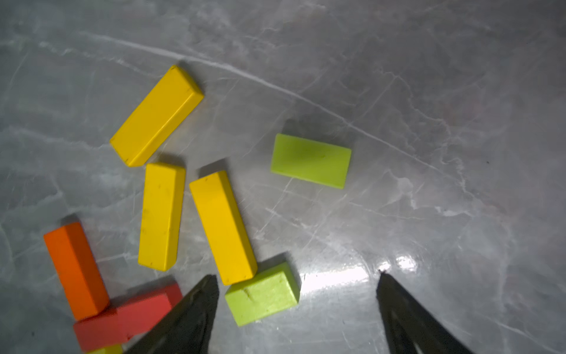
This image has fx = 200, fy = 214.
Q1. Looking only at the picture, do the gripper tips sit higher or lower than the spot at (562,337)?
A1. higher

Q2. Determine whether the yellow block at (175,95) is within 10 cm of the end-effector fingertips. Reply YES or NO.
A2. NO

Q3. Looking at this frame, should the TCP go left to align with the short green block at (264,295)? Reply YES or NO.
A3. YES

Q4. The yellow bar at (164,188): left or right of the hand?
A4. left

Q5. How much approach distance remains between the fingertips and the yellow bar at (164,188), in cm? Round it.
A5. 9

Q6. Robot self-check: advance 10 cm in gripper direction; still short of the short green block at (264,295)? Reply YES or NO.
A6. NO

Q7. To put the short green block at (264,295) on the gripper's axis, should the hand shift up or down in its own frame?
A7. down

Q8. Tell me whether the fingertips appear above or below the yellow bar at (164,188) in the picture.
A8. below

